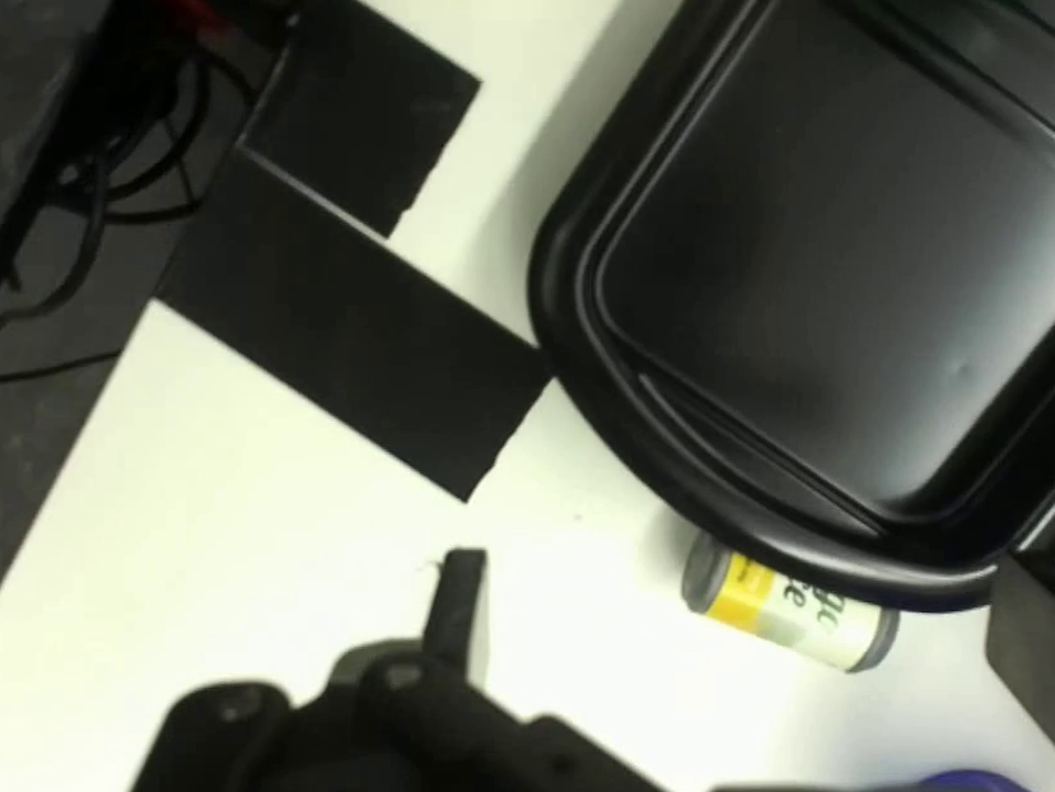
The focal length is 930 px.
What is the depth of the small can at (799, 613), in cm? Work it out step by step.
Real size ≈ 5.6 cm
Endpoints: (686, 567), (888, 649)
Size in pixels = sqrt((888 - 686)^2 + (649 - 567)^2) = 218 px
Depth = focal length * real size / size in pixels = 930 * 5.6 / 218 = 23.9 cm
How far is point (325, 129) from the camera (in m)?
0.251
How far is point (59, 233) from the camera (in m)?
0.284
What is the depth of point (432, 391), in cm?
26.6
